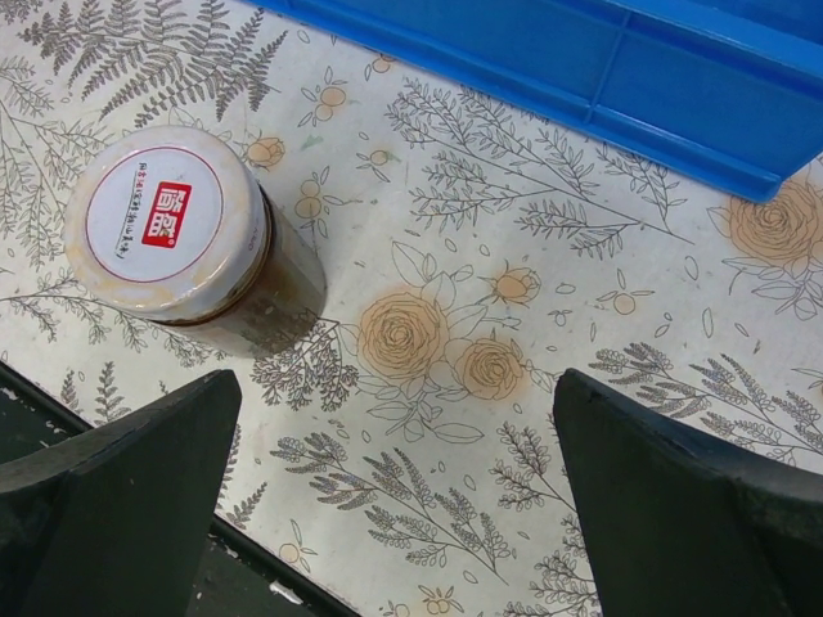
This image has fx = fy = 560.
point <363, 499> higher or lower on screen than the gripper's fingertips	Lower.
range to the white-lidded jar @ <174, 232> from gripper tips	3 in.
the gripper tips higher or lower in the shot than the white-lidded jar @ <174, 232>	Lower.
